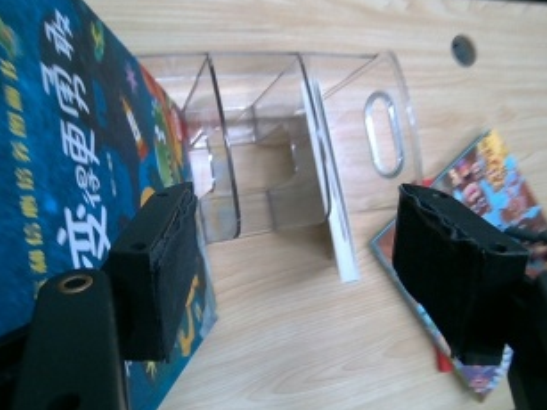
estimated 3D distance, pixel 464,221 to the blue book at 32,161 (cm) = 13.4
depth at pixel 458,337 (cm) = 7.7
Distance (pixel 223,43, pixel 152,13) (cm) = 8.2
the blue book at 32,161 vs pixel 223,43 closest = blue book at 32,161
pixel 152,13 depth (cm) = 41.3
